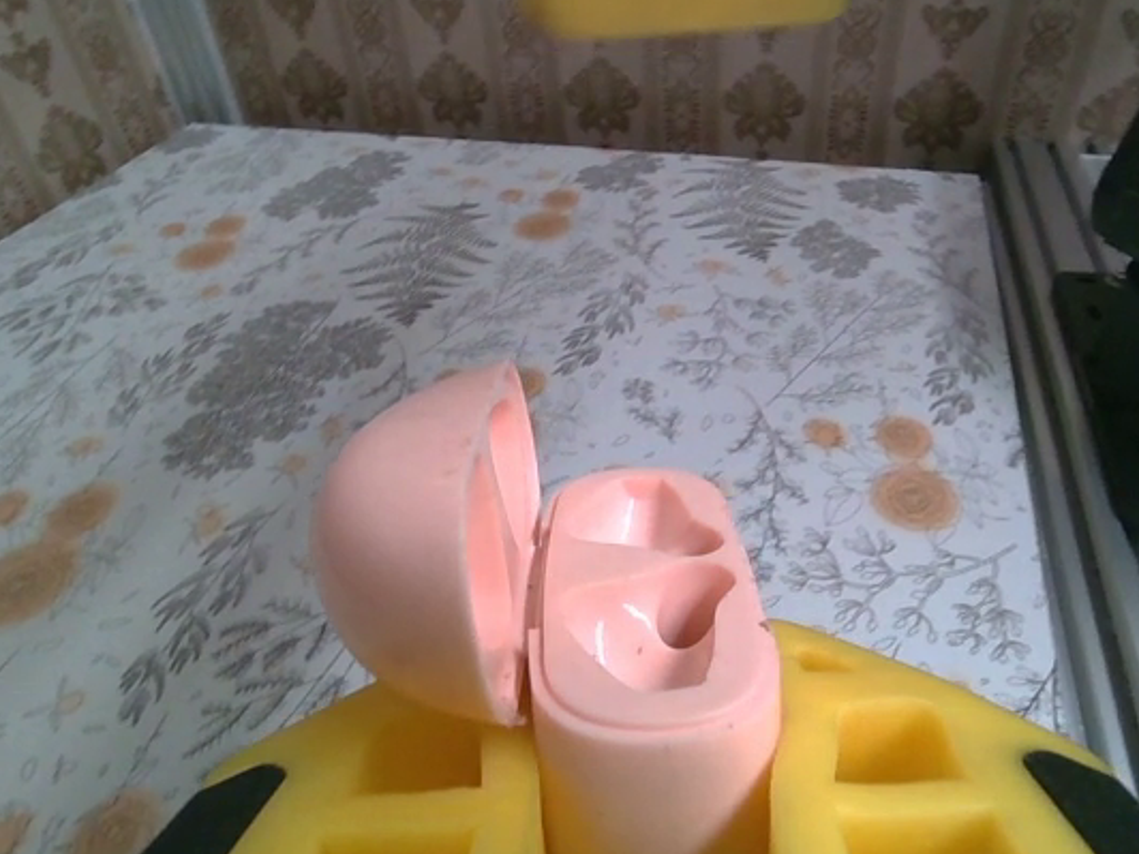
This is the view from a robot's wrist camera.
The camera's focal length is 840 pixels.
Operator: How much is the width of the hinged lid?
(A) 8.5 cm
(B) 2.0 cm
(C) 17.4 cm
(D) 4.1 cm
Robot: (B) 2.0 cm
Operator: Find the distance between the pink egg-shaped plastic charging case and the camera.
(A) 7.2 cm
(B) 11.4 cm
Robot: (A) 7.2 cm
